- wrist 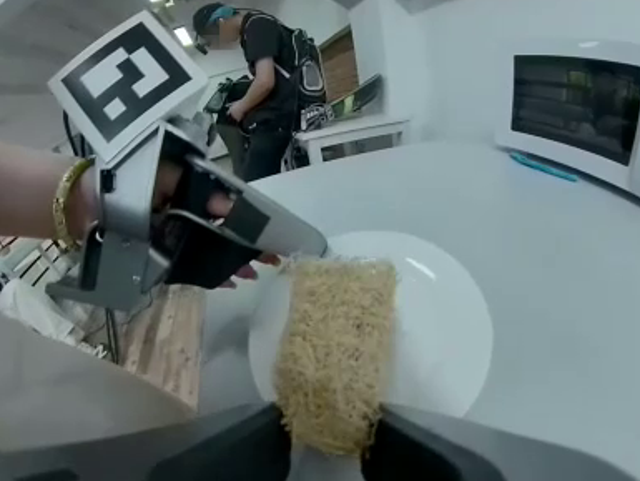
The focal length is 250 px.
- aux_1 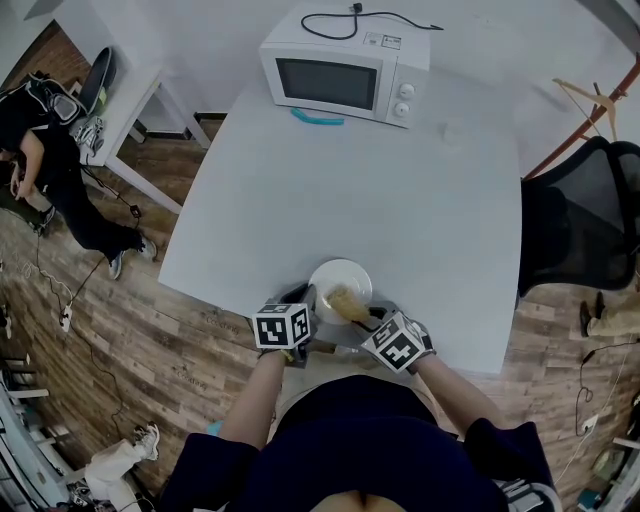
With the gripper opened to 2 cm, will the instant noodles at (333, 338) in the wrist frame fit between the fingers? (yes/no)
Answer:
no
